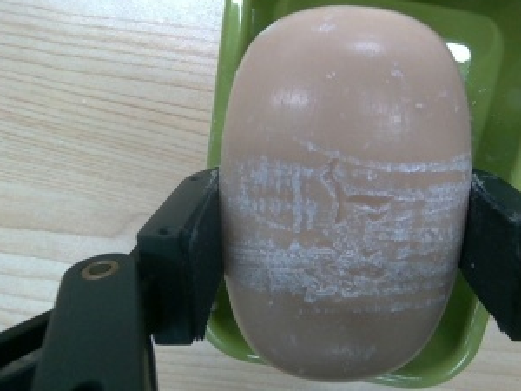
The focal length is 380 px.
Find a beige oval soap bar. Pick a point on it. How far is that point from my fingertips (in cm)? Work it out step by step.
Where the fingertips would meet: pixel (347, 204), depth ≈ 11.2 cm
Beige oval soap bar: pixel (346, 152), depth ≈ 6.8 cm
Forward = object depth − fingertip depth = 6.8 − 11.2 = -4.4 cm
Right of the fingertips ≈ -0.4 cm
Down from the fingertips ≈ -1.2 cm
Total distance = √(forward² + right² + down²) = √((-4.4)² + (-0.4)² + (-1.2)²) = 4.6 cm
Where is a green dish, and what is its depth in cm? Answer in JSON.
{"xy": [501, 14], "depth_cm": 11.5}
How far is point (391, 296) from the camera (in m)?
0.076
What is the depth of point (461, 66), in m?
0.128
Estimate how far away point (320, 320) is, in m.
0.077
